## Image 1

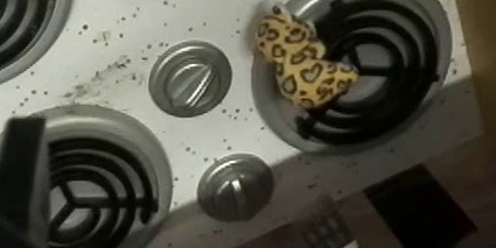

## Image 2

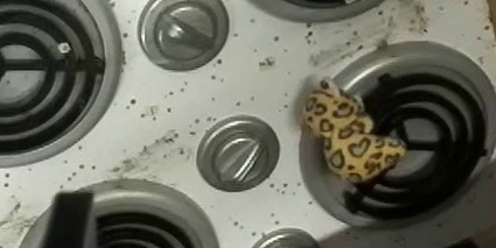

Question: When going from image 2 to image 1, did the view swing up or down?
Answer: down

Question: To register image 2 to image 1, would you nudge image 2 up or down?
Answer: up

